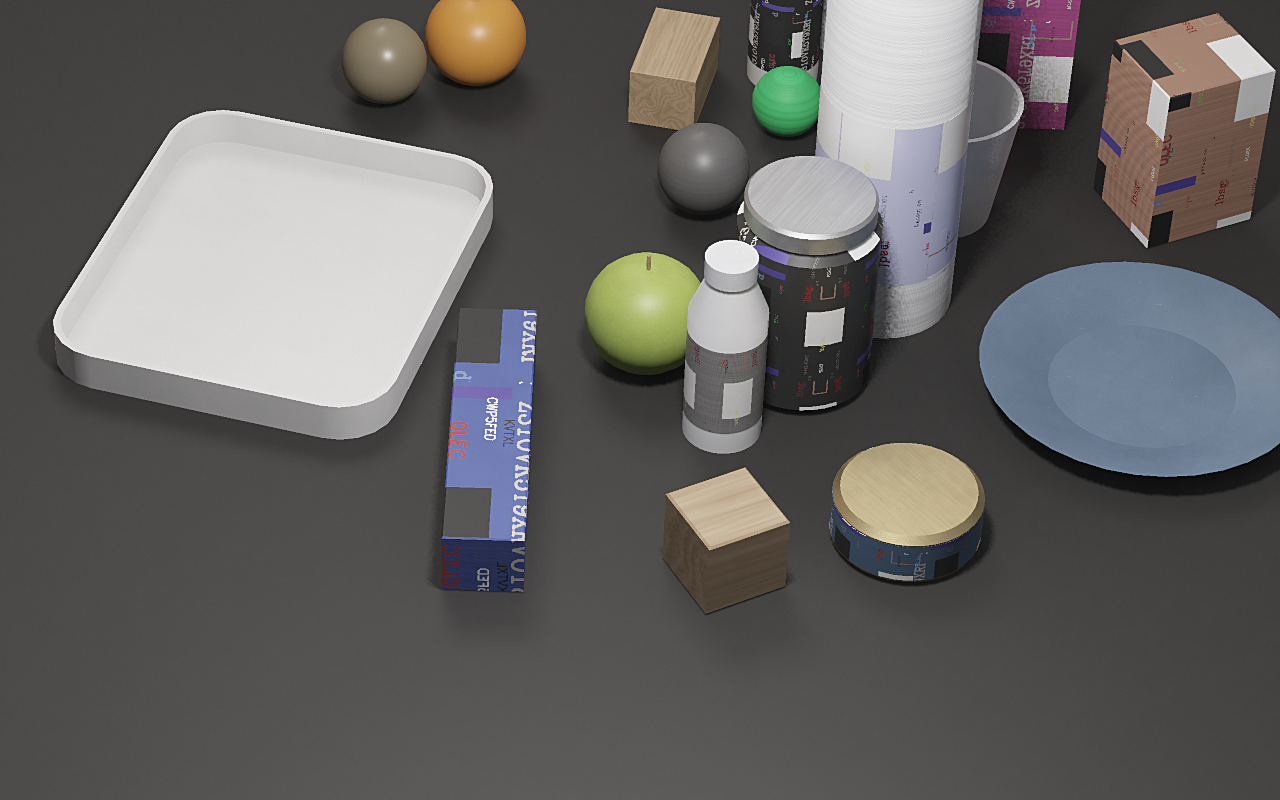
From the camera's viewpoint, is the spot at pixel column 579, row 622 closer in than the ball at column 384, row 61? Format: JSON
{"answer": true}
Measure the straight-line distance from the tray at column 276, row 274 to the ball at column 384, row 61. Use m. Format: JSON
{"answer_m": 0.2}
What is the distance between the camera and the tray at column 276, row 274, in m? Format: JSON
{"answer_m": 2.3}
Quick one: depth of the can at column 906, row 512, in m? Format: JSON
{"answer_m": 2.1}
Between the can at column 906, row 512 and the box at column 489, row 451, what's the distance, in m? Format: JSON
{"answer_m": 0.2}
